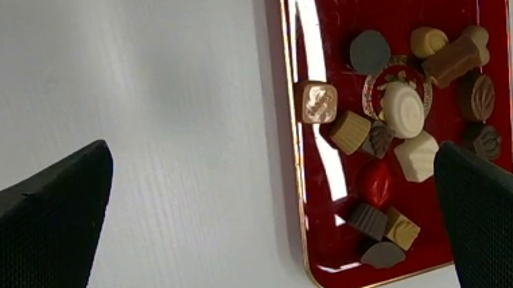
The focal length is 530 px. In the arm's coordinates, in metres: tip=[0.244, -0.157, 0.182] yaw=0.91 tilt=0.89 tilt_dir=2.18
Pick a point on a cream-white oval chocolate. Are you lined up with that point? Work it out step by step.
Cream-white oval chocolate: pixel (404, 111)
Going straight down, the gripper lands at: (174, 111)
Error right in the picture ≈ 0.146 m
Error up in the picture ≈ -0.003 m
Picture right, in the arm's axes = (cos(yaw), sin(yaw)) = (cos(0.91), sin(0.91)) = (0.614, 0.790)
Picture up, in the arm's axes = (-sin(yaw), cos(yaw)) = (-0.790, 0.614)
Move = error right × picture right + error up × picture up = 0.146 × (0.614, 0.790) + (-0.003) × (-0.790, 0.614) = (0.092, 0.113) m
Goal = tip + move = (0.244, -0.157) + (0.092, 0.113) = (0.336, -0.044) m
Distance to move = √(0.092² + 0.113²) = 0.146 m
Lined up (within 0.02 m)? 0.146 ≥ 0.02, so no
